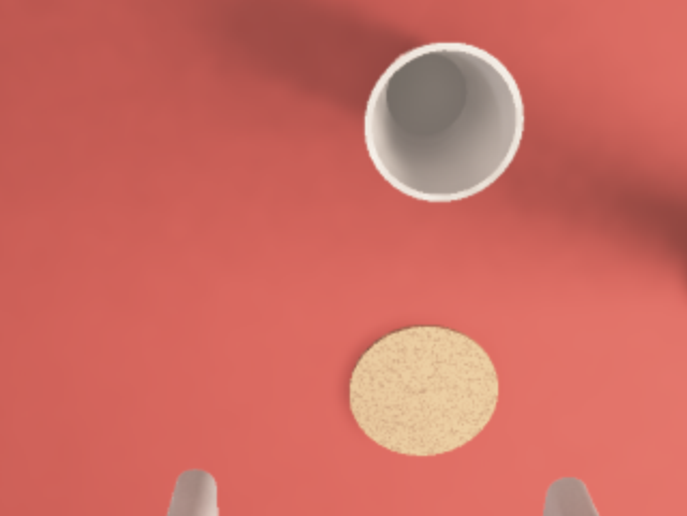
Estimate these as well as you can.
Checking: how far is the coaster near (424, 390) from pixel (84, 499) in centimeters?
24.6

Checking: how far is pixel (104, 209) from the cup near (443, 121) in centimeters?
20.0

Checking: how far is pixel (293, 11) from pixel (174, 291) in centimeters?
17.6

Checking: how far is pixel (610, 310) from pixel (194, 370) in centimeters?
26.0

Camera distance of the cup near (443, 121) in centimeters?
42.9

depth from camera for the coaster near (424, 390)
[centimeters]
48.9

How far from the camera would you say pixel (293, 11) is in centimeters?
41.3

